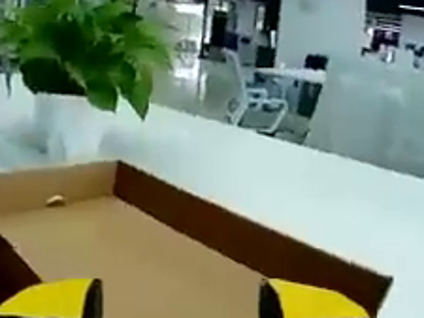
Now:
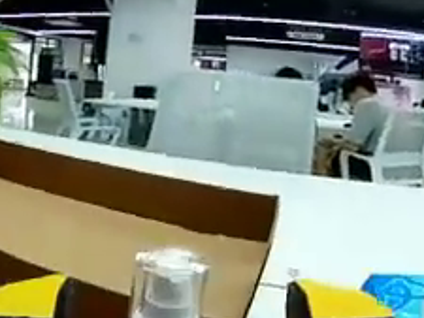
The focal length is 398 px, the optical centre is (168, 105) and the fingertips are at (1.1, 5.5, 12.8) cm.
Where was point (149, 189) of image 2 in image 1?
[258, 239]
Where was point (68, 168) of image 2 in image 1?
[186, 205]
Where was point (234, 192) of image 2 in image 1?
[339, 261]
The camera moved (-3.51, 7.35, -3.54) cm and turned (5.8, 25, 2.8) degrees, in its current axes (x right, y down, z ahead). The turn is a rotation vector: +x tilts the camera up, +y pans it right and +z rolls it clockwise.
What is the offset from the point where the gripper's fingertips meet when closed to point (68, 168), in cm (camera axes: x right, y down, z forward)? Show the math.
In image 1: (186, 205)
Lens distortion: small
Without the rotation = (186, 205) rotated by (-5.8, -25, -2.8) degrees = (8, 263)
Disparity in y = 263 - 168 = 95 px
Pixels from centre = 263 - 105 = 158 px
Depth = (focal length * move down - pixels from centre * move ahead) / disparity = (398 * 7.35 - 158 * (-3.54)) / 95 = (2925.3 - (-559.32)) / 95 = 3484.62 / 95 = 36.7 cm
Right of the camera ~ -9.5 cm
Down from the camera ~ 6.0 cm
From the fingertips = (right, down, depth) - fingertips = (-9.5, 6.0, 36.7) - (1.1, 5.5, 12.8) = (-10.6, 0.5, 23.9) cm
Is that point where the fingertips would close? no
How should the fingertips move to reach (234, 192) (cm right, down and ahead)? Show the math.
In image 1: (339, 261)
Lens distortion: too large to triangulate
Depth ~ 31.0 cm
Right of the camera ~ 5.3 cm
Down from the camera ~ 7.0 cm
From the fingertips = (right, down, depth) - fingertips = (5.3, 7.0, 31.0) - (1.1, 5.5, 12.8) = (4.2, 1.5, 18.2) cm
Is that point where the fingertips would close? no
